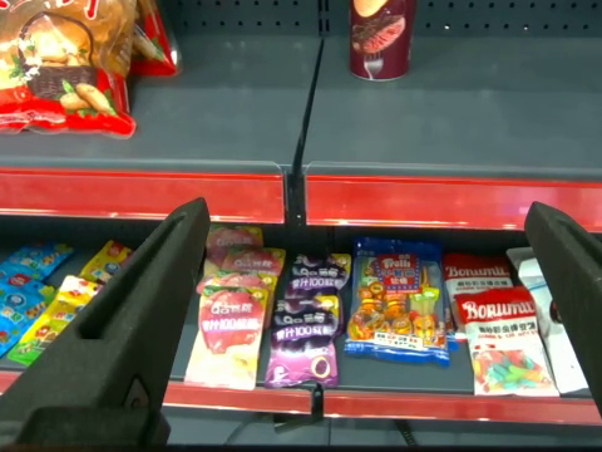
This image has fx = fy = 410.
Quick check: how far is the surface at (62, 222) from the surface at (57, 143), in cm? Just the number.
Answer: 56.8
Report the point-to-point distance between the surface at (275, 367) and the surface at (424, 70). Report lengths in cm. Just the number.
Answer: 45.7
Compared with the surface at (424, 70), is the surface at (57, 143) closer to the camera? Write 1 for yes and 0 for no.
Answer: 1
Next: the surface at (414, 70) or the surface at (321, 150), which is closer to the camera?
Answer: surface at (321, 150)
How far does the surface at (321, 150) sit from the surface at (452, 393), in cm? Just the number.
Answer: 44.0
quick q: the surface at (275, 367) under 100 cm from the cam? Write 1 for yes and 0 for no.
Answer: 1
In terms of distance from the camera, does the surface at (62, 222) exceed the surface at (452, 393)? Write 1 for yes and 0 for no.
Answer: 1
